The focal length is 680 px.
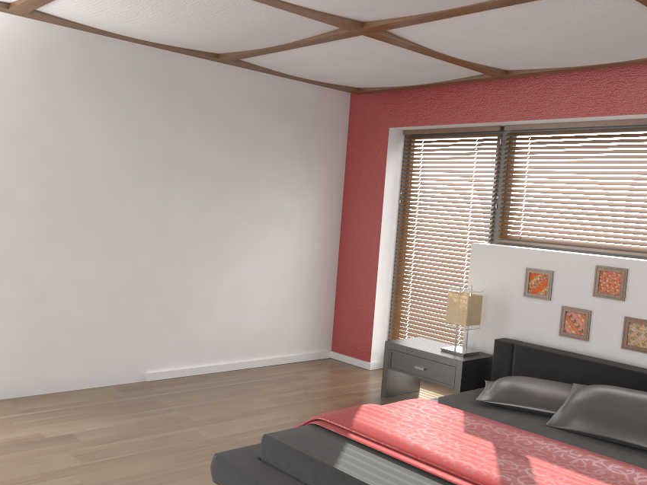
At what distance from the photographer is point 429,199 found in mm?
5705

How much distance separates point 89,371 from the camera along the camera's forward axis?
4677mm

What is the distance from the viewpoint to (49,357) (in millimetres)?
4472

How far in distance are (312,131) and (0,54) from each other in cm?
259

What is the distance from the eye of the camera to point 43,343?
4435 mm

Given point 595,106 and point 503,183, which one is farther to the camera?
point 503,183

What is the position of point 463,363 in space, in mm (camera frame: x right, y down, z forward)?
(942, 815, 4560)

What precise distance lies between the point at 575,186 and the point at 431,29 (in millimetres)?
1810

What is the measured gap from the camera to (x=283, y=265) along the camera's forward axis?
228 inches

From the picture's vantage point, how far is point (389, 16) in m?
3.47

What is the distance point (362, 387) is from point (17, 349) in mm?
2527

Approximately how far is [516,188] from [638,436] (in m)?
2.29

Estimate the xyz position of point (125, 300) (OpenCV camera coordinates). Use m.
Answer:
(-1.43, 0.42, 4.82)

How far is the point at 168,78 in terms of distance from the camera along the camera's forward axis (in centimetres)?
490

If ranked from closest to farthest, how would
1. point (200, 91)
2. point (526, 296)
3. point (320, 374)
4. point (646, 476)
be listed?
point (646, 476) → point (526, 296) → point (200, 91) → point (320, 374)

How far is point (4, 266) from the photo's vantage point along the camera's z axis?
423 cm

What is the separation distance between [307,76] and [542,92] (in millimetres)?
1684

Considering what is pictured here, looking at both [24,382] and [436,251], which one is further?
[436,251]

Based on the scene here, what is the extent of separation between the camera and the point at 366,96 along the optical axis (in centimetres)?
601

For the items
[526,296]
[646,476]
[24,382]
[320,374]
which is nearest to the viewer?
[646,476]

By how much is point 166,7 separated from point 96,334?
237 cm

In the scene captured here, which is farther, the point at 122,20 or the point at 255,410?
the point at 255,410

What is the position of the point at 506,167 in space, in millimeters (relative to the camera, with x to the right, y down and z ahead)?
(1380, -563, 5160)
